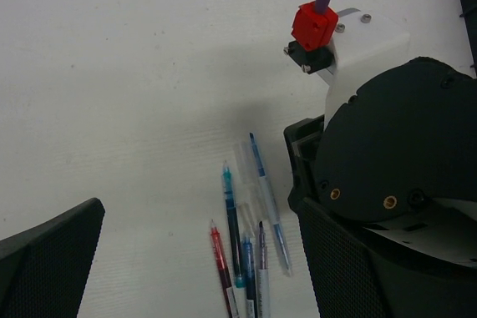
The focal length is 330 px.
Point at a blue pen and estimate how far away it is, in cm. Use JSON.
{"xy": [264, 182], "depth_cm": 32.6}
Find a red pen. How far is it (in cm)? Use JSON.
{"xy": [215, 238], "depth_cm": 31.3}
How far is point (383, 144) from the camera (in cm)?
10.1
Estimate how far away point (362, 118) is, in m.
0.111
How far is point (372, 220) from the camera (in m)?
0.096
